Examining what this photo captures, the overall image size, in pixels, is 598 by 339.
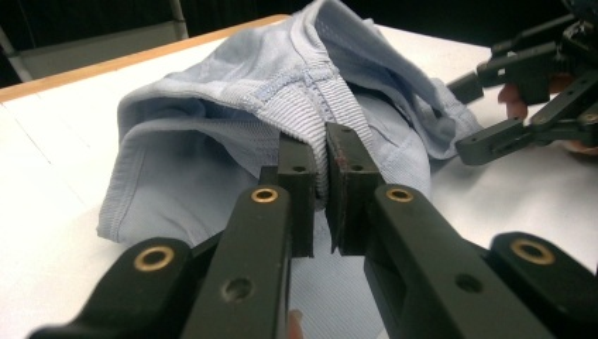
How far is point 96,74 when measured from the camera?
0.407 m

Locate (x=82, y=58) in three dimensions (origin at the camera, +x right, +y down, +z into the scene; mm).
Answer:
(-979, -503, 1371)

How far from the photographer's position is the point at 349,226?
90 millimetres

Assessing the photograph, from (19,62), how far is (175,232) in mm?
1530

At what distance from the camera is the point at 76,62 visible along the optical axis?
4.461ft

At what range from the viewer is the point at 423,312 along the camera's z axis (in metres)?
0.055

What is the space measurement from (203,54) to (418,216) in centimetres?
43.1

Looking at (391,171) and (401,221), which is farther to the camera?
(391,171)

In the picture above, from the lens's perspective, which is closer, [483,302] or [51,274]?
[483,302]

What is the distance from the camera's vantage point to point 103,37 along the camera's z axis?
1.396m

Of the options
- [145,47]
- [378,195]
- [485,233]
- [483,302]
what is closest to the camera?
[483,302]

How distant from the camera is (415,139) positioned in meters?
0.186

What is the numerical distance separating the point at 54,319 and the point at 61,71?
1582 mm

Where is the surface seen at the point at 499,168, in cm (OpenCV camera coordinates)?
(16.1, -0.1, 24.3)

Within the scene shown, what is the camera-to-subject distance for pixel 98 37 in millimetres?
1384

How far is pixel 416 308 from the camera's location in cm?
5.7

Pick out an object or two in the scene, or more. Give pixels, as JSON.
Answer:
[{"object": "garment", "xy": [213, 119]}]

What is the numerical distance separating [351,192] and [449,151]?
0.589 ft
